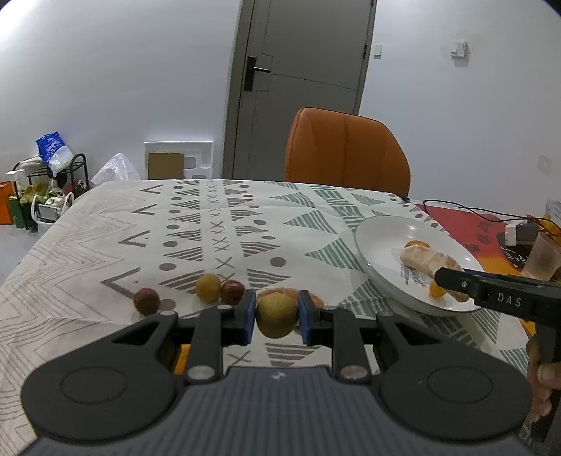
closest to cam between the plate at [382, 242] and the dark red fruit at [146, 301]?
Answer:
The dark red fruit
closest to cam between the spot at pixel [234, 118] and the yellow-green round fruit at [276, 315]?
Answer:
The yellow-green round fruit at [276, 315]
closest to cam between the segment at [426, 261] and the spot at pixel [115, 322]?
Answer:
The spot at pixel [115, 322]
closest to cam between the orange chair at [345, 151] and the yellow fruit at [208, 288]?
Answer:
The yellow fruit
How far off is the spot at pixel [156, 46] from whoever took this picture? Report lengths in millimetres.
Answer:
Approx. 1163mm
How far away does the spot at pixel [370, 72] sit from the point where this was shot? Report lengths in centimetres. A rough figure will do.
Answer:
Approx. 146cm
